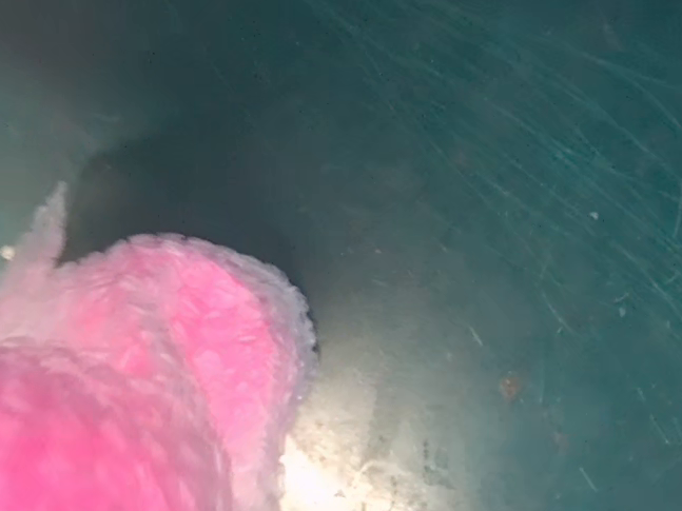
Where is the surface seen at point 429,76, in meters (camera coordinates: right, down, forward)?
(0.022, -0.046, 0.215)

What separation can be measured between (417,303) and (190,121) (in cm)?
8.7

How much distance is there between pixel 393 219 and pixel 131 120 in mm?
86

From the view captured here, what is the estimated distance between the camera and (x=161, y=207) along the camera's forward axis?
0.733 ft

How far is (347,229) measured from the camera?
223 mm

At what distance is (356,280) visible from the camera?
0.226 meters

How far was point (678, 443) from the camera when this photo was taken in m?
0.231

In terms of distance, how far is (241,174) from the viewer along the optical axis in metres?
0.221

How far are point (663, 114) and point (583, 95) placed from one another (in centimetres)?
2.0

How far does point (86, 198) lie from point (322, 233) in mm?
77

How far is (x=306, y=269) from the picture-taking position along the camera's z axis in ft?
0.739

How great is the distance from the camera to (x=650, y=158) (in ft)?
0.715

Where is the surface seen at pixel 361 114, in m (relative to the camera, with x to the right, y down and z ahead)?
(0.004, -0.038, 0.217)

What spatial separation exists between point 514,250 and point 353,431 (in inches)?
2.76

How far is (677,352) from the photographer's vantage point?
22.6cm

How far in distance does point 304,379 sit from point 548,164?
0.089 m

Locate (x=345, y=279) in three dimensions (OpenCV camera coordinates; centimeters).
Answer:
(0.0, 0.7, 22.6)

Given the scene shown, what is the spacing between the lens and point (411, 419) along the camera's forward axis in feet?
0.763
